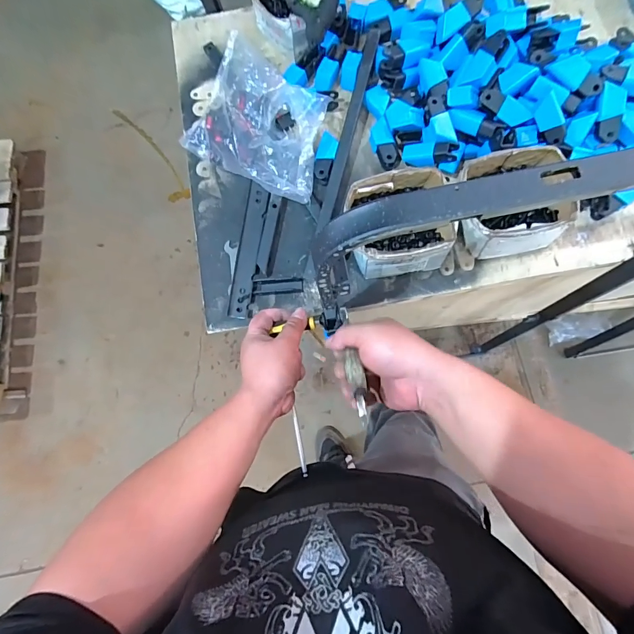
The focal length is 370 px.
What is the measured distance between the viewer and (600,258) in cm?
60.7

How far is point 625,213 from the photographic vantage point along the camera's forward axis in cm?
62.0

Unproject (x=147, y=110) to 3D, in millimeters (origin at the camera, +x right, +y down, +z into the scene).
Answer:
(-769, -936, 1683)

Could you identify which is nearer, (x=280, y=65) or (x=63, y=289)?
(x=280, y=65)

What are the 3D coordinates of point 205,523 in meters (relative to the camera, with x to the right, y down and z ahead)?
(-0.102, 0.188, 0.339)

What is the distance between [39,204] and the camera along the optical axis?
157.4 cm

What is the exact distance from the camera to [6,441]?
139.2 centimetres

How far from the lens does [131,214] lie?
1490 millimetres

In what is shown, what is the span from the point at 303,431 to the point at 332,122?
3.199ft

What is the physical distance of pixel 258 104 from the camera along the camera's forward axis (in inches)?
24.77

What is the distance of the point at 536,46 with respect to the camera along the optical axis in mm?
606

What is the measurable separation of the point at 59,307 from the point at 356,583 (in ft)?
5.362

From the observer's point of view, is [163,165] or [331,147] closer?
[331,147]

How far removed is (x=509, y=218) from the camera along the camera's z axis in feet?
1.937

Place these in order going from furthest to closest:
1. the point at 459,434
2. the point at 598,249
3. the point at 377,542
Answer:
the point at 598,249 → the point at 459,434 → the point at 377,542

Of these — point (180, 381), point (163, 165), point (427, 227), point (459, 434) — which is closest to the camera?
point (427, 227)

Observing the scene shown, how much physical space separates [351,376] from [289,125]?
20.00 inches

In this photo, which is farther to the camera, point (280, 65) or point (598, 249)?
point (280, 65)

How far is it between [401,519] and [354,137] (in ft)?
1.995

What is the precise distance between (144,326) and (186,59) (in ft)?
3.300

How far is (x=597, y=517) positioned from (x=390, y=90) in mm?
672

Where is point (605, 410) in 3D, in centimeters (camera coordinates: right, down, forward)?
(98.8, 32.2, 127.7)

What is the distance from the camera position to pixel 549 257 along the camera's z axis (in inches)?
24.03
